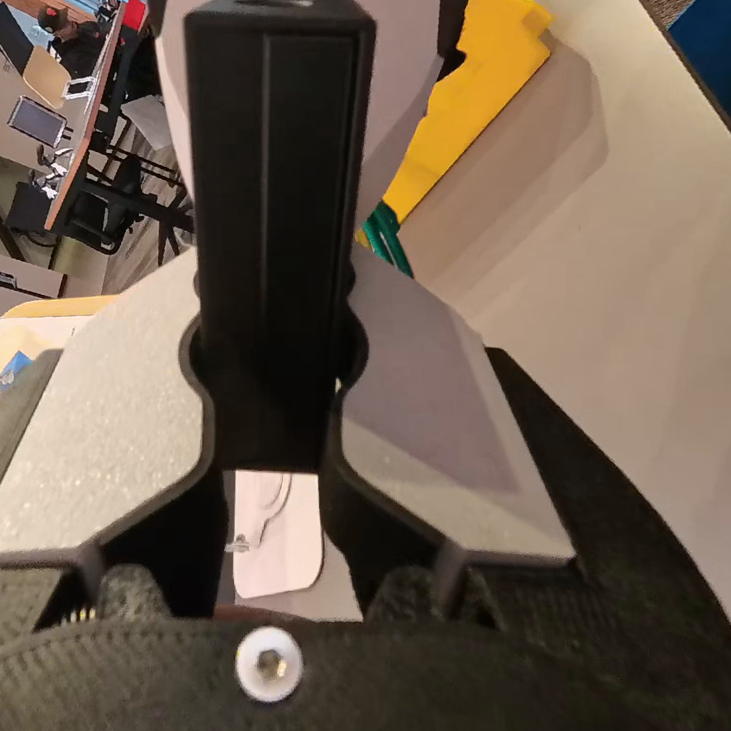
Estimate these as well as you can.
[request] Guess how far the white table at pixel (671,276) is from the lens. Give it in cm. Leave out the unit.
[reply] 34.9
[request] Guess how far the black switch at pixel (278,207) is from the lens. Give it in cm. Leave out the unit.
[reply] 7.3
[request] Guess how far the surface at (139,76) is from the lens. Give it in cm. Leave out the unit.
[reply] 303.2
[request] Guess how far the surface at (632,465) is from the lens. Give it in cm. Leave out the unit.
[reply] 34.7
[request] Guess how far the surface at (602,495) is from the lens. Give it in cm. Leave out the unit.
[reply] 7.8
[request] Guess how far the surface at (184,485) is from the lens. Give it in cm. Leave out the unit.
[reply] 6.9
